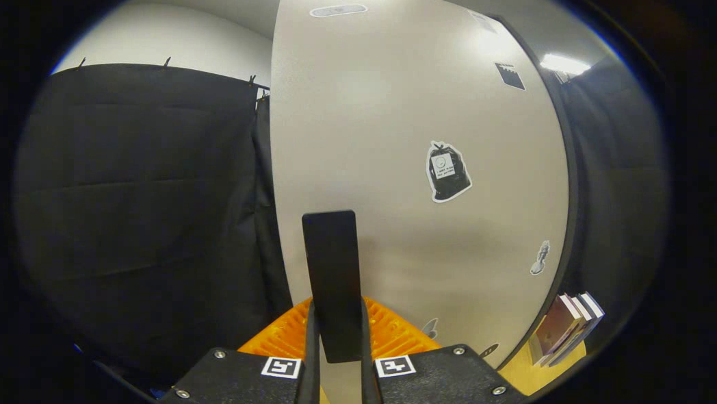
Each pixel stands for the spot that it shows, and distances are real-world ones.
The Euclidean distance from pixel (254, 87) to pixel (211, 162) measures 31.6 inches.
The Euclidean distance from pixel (201, 294) to pixel (263, 119) measures 49.3 inches.
The Euclidean distance from pixel (261, 242) to pixel (169, 127) measures 34.7 inches.
The range from the camera to pixel (261, 242) is 44.8 inches.
